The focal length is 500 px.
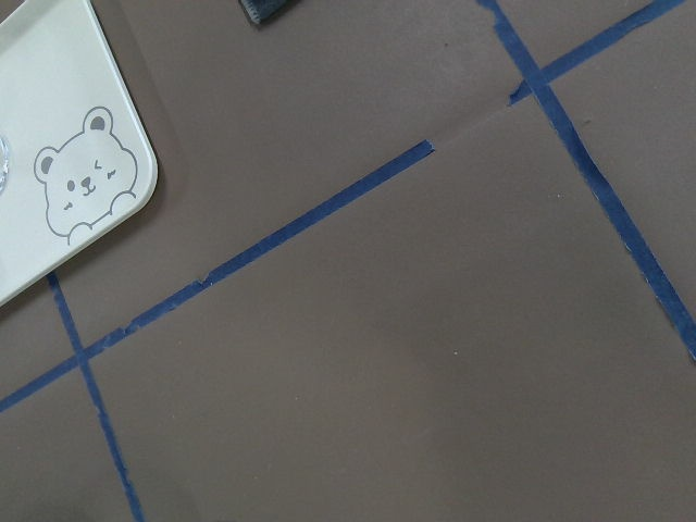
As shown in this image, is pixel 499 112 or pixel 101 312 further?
pixel 101 312

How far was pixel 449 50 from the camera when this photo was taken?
1.058ft

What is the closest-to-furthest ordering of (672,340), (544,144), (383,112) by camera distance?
(672,340)
(544,144)
(383,112)

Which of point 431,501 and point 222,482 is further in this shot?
point 222,482

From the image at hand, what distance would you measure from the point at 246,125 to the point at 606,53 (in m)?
0.239

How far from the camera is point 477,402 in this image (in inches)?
12.11

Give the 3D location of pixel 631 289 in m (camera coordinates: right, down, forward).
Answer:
(0.159, 0.017, 0.283)

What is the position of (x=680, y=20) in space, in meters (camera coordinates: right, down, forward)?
(0.186, -0.134, 0.280)

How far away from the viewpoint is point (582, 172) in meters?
0.294

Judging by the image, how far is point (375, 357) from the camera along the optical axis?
0.330 meters

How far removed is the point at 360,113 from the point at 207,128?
12.2cm

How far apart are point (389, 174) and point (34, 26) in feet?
1.178

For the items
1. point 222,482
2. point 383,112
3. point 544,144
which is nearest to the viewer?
point 544,144

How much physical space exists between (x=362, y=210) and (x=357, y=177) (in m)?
0.023

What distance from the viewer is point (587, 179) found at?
0.293m

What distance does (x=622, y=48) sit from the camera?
289 mm

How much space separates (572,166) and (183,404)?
31.4 centimetres

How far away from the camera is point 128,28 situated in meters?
0.410

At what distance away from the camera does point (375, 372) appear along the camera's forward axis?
32.9 cm

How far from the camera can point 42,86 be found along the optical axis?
1.432 feet

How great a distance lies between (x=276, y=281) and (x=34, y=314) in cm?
23.3

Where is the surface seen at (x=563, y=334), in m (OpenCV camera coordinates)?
(0.125, 0.044, 0.293)
